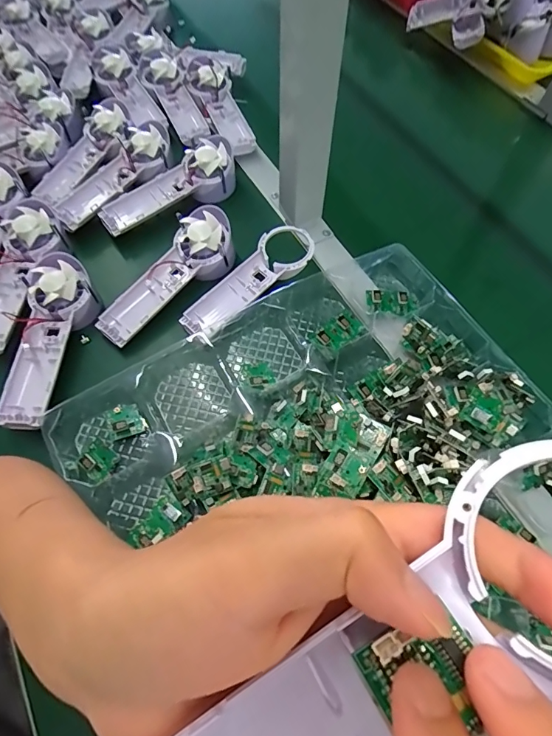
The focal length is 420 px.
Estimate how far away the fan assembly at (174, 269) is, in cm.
46.0
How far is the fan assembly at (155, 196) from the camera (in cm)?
51.4
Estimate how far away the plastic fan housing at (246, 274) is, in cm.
46.3
